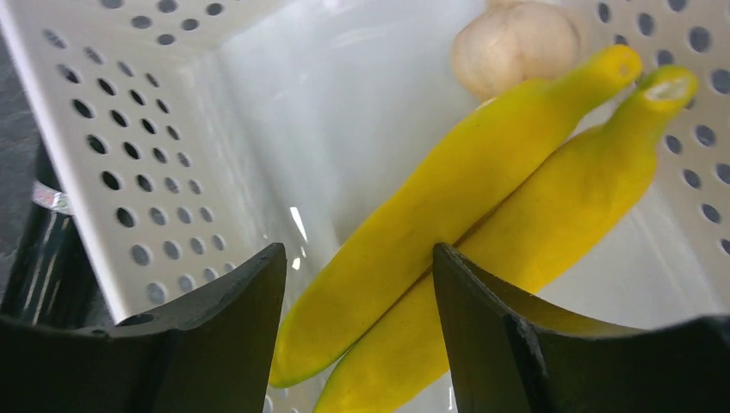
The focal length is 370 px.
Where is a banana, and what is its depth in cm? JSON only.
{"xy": [490, 152], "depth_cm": 13.3}
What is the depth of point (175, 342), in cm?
6.1
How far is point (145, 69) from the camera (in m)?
0.179
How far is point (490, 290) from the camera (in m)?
0.094
